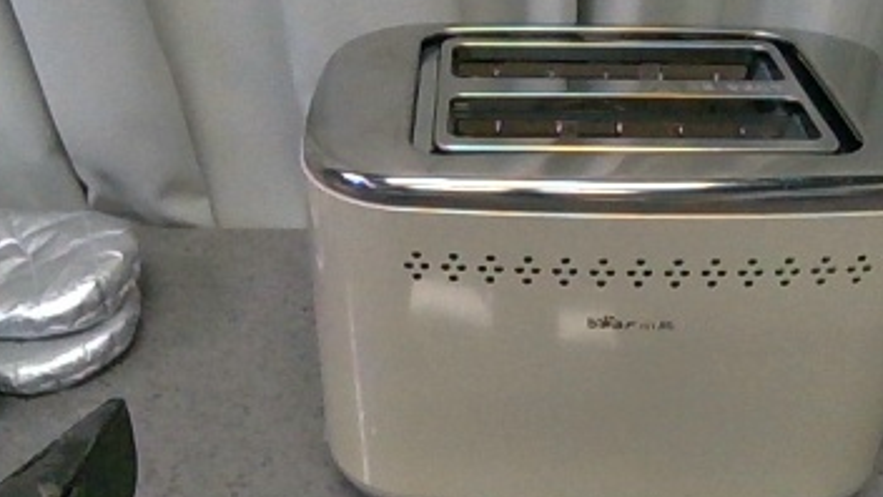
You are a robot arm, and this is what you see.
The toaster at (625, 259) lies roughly 258 mm from the fingertips.
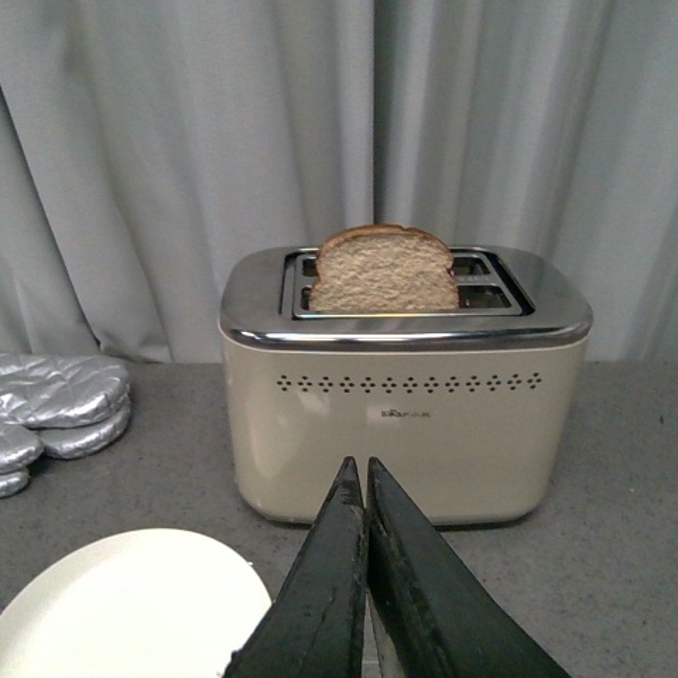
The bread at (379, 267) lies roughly 279 mm from the fingertips.
